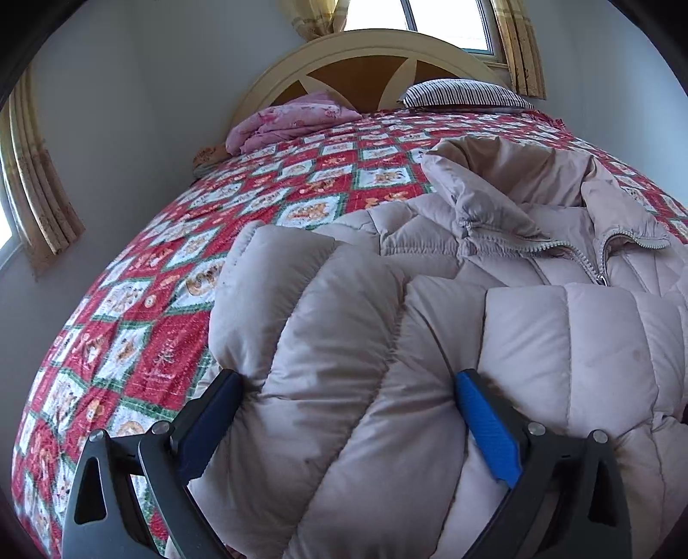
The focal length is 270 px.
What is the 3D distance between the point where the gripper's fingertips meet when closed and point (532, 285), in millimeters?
125

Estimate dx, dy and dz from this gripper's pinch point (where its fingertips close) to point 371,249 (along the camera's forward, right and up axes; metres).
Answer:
(0.044, 0.018, 0.066)

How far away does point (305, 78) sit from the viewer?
3.556ft

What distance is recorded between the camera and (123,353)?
202 mm

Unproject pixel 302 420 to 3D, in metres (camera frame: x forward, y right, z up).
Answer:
(0.086, -0.015, -0.044)

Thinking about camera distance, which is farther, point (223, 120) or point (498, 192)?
point (223, 120)

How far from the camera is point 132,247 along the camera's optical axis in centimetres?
46.5

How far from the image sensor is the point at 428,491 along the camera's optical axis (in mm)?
69

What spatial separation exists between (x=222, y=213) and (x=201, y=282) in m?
0.21

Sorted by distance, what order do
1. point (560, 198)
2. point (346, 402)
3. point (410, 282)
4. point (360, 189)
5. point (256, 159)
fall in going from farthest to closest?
point (256, 159) → point (360, 189) → point (560, 198) → point (410, 282) → point (346, 402)

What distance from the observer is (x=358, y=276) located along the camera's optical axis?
118 millimetres

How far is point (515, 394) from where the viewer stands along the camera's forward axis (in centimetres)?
8.3

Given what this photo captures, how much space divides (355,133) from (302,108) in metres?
0.38

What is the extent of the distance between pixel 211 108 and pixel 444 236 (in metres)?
1.78

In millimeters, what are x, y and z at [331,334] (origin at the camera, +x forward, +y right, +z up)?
(101, -5, -15)

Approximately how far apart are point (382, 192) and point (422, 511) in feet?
1.03

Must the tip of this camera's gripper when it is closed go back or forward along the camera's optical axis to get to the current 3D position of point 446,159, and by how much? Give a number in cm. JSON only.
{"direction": "forward", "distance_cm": 3.4}

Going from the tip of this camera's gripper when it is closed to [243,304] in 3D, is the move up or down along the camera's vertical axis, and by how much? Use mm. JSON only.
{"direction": "up", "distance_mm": 31}

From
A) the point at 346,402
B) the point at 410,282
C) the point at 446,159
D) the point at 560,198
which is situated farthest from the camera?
the point at 560,198

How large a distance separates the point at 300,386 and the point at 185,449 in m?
0.05

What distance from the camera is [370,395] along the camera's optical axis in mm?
93

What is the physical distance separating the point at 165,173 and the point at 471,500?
208.3 cm

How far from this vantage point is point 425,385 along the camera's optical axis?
9.6cm

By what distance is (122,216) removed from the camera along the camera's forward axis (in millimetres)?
1072

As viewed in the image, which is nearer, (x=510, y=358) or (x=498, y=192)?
(x=510, y=358)

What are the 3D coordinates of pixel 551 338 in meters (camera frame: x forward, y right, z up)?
(0.085, 0.086, -0.018)

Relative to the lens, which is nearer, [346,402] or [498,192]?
[346,402]
